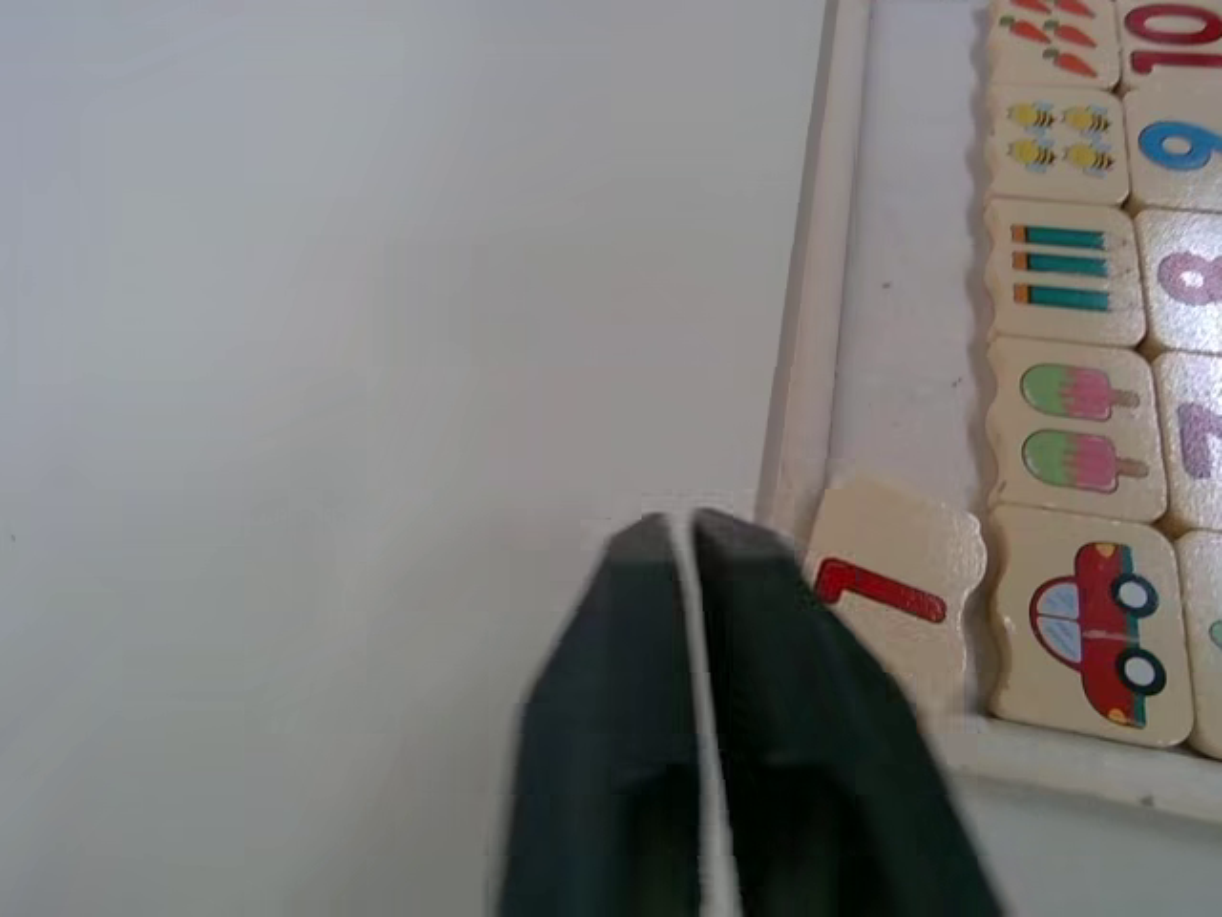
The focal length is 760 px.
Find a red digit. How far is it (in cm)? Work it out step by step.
Position in the image: (837, 577)
Edge pixels: (816, 577), (946, 609)
Span in the image = √((946 - 816)² + (609 - 577)²) = 134 px
Actual span ≈ 2.0 cm
Distance = focal length × actual span / span in the image = 760 × 2.0 / 134 = 11.3 cm
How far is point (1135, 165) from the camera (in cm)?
15.6
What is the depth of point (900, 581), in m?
0.121
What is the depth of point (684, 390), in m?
0.145
